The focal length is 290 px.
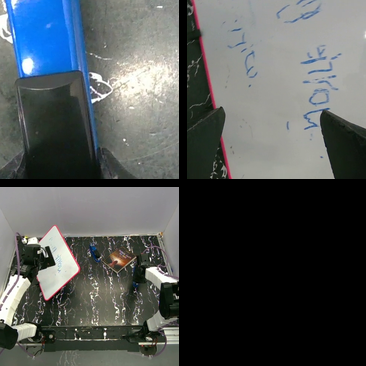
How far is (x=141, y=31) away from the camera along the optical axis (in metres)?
0.156

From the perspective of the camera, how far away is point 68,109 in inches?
4.53

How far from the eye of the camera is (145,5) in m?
0.152

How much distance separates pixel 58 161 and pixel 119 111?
6.1 centimetres

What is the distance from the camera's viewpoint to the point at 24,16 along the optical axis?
0.113 m

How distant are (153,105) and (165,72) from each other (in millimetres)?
20

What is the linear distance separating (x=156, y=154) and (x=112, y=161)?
7.0cm

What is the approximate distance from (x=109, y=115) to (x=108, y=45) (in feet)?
0.130

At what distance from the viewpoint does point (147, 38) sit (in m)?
0.157

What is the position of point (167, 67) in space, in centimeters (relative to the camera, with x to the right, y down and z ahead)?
(4.2, -1.2, 16.2)

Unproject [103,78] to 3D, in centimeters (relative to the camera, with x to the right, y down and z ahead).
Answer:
(0.7, -0.5, 16.3)

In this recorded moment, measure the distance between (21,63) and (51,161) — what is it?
0.041 meters

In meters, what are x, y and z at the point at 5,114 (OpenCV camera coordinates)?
(-0.048, 0.014, 0.166)

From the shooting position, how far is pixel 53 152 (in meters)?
0.118

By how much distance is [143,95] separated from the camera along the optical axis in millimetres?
166

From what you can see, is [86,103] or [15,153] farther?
[15,153]

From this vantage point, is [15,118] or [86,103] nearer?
[86,103]

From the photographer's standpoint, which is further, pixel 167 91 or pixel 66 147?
pixel 167 91

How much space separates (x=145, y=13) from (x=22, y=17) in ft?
0.224

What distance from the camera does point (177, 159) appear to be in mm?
180

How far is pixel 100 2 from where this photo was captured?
15.1 cm
